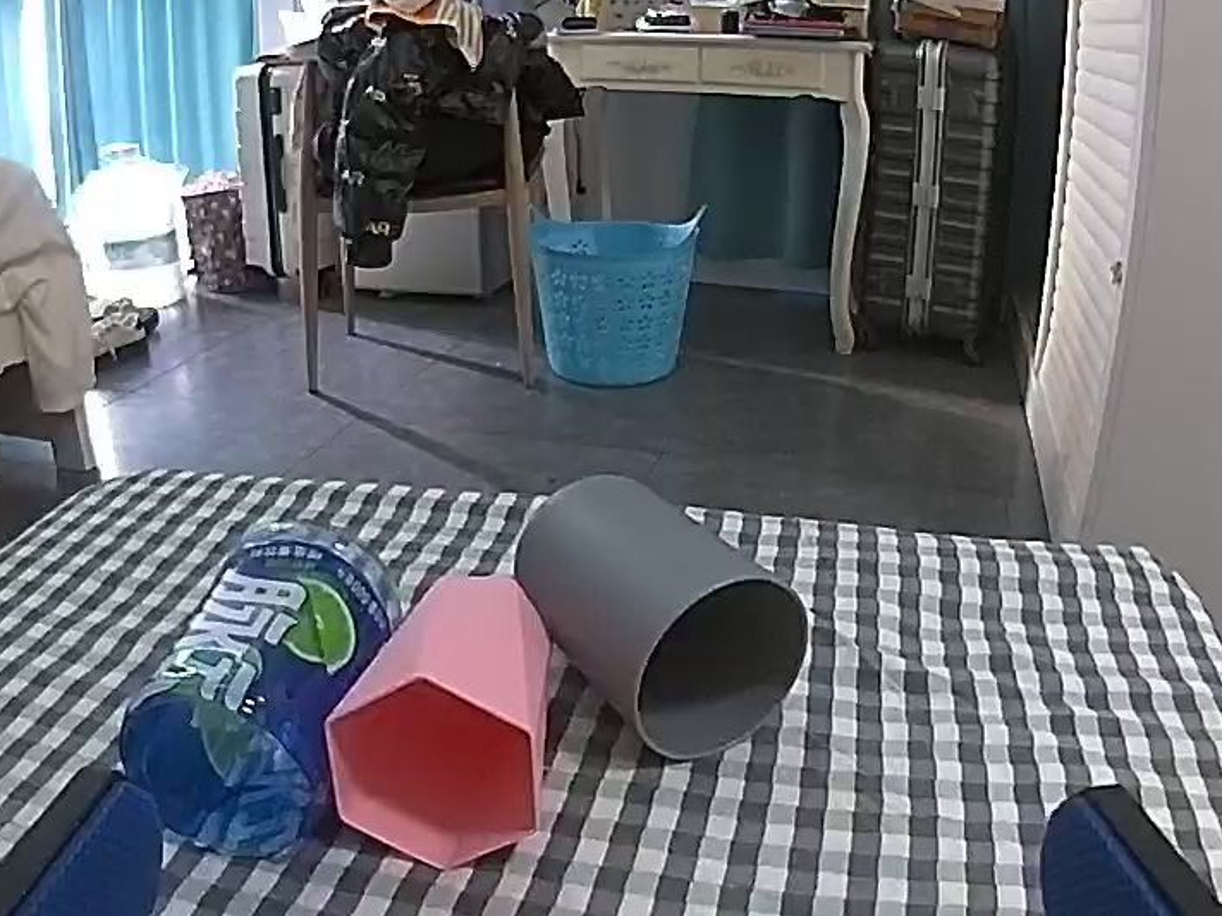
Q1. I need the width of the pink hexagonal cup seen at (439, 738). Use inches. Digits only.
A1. 2.4

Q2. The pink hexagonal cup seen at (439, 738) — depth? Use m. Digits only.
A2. 0.300

